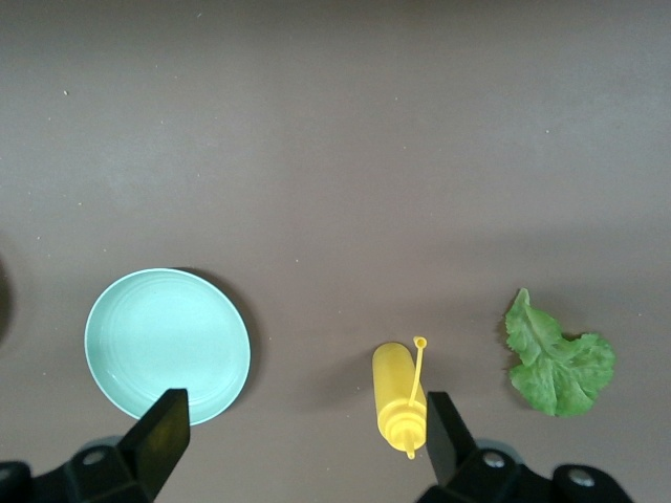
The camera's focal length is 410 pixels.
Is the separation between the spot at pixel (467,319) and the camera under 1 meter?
yes
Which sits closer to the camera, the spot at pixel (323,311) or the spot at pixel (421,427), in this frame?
spot at pixel (421,427)
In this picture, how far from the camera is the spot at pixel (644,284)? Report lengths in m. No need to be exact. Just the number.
0.47
